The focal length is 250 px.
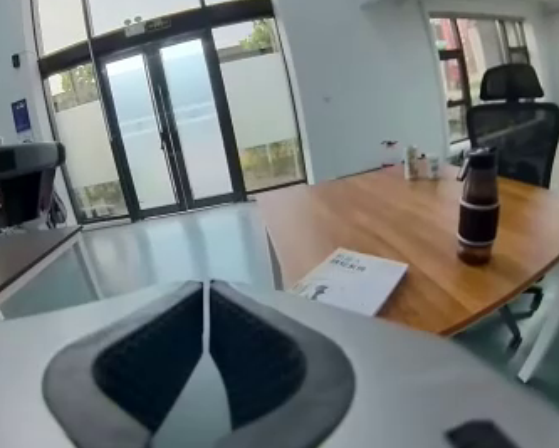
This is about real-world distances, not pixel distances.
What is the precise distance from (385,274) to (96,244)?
3.432 m

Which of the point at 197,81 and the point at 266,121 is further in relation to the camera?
the point at 266,121

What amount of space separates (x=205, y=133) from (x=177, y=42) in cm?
135.0

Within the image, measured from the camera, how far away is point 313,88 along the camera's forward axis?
304.6 centimetres

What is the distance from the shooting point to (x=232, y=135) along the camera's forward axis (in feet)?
10.829

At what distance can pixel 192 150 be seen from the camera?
3.249 metres

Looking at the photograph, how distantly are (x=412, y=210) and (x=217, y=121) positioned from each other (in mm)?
2943

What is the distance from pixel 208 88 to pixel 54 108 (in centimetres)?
244.1

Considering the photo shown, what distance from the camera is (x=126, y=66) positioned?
2569mm

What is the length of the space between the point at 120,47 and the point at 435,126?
483.4 centimetres

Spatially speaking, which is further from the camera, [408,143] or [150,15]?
[408,143]

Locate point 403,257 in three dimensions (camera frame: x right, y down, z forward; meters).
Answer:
(0.318, 0.092, 0.674)

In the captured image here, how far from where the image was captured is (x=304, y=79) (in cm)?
298.4

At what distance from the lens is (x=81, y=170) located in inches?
116.88

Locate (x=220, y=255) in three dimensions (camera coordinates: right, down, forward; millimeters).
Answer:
(-547, 317, 2433)

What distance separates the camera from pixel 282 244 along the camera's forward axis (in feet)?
2.735

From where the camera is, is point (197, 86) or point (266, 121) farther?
point (266, 121)

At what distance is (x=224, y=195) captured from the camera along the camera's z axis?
3.608m

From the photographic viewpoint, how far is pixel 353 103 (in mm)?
3237

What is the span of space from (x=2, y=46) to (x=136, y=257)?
12.455 feet

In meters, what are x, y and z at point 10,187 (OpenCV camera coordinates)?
(-0.269, -0.022, 0.166)
